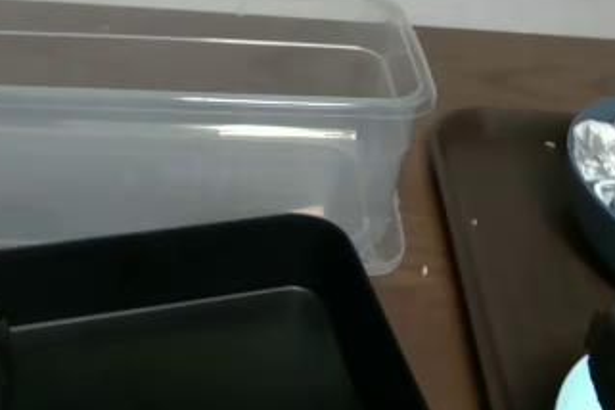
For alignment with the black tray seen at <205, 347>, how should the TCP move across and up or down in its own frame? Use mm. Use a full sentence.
To center the black tray seen at <205, 347> on the tool axis, the gripper moves 41 mm left and 145 mm down.

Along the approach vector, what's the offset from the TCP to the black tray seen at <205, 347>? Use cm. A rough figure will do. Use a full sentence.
Measured along the approach axis, the fingertips are short of the black tray seen at <205, 347> by 14 cm.

